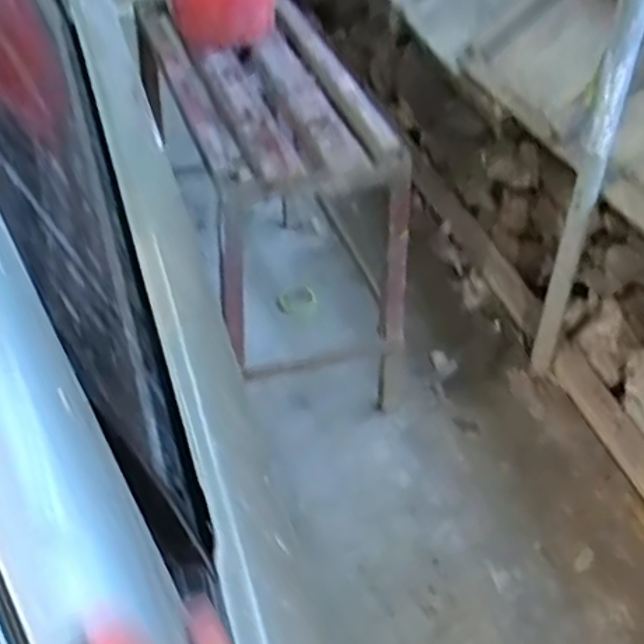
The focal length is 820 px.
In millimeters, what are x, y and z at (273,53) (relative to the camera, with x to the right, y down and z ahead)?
(-92, -518, 1715)

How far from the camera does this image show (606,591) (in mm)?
1539

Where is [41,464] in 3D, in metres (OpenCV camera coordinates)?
(-0.113, 0.058, 0.331)

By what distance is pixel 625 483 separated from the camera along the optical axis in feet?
5.54

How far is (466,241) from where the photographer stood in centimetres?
231.5

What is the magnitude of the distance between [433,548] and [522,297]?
2.515 ft

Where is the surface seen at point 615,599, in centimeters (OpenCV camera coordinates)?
(57.9, 54.6, 152.1)

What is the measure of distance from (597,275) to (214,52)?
3.128ft

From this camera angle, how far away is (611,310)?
1.86 metres

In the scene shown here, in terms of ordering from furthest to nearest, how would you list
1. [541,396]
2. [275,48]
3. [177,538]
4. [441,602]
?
[541,396] > [275,48] > [441,602] > [177,538]

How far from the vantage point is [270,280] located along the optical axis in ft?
7.47

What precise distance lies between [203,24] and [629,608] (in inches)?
55.57

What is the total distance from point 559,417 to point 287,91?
92.4 centimetres

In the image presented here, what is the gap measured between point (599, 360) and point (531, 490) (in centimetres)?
34.2

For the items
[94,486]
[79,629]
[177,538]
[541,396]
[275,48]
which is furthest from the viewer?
[541,396]

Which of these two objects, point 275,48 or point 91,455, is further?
point 275,48

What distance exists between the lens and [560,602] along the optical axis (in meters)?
1.52

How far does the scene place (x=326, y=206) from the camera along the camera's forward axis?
2.11 metres

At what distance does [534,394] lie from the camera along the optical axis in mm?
1920

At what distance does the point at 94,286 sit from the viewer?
0.56m

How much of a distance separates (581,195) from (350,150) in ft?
1.62

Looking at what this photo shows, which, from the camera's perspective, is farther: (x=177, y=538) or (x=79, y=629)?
(x=177, y=538)

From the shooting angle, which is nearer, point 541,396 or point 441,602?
point 441,602
